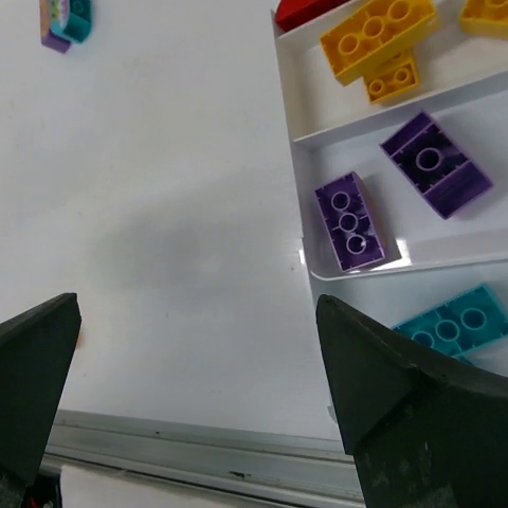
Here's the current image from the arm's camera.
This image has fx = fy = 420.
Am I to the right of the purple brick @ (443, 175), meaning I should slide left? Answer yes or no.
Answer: no
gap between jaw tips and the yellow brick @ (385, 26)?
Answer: 213 mm
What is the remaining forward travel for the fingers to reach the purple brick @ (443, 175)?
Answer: 107 mm
